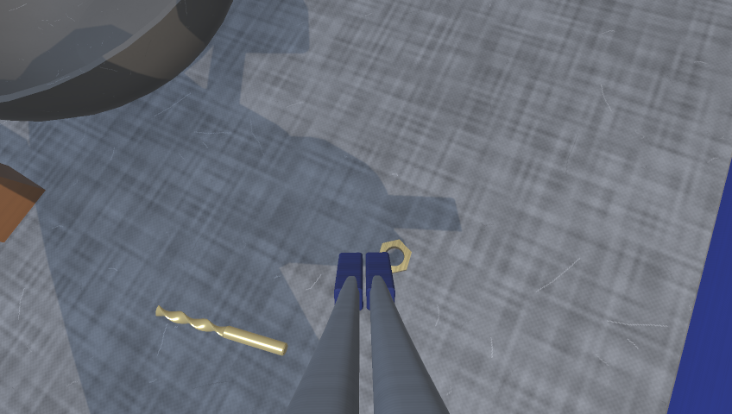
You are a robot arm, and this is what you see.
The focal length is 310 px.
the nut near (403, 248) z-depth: 130 mm
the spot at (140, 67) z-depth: 123 mm
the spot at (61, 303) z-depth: 147 mm
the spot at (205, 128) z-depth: 165 mm
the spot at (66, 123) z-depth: 175 mm
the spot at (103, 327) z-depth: 141 mm
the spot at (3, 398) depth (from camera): 138 mm
